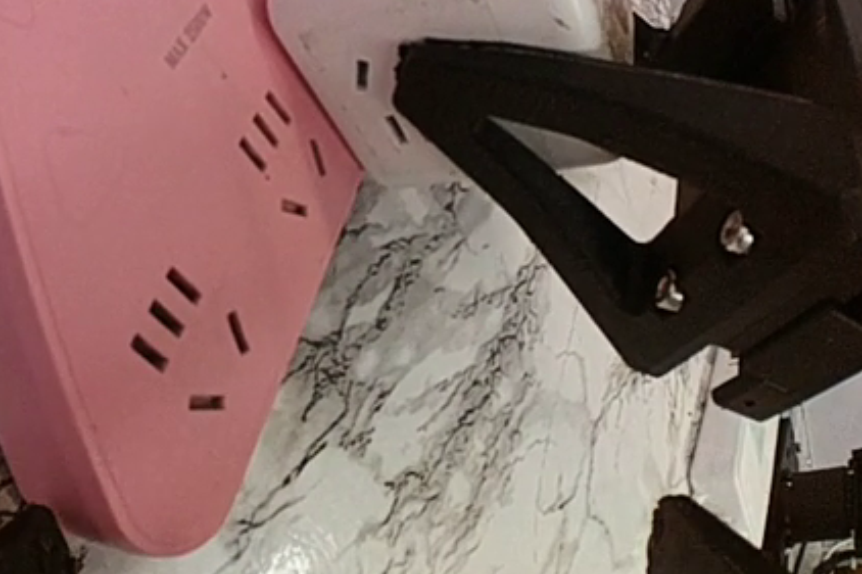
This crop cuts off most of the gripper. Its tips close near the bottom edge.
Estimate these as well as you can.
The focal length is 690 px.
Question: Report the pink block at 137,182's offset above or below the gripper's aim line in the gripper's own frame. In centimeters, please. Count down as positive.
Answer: -4.5

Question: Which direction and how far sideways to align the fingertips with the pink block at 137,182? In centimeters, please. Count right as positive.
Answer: -3.4

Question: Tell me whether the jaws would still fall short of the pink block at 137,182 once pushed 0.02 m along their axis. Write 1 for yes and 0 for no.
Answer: 1

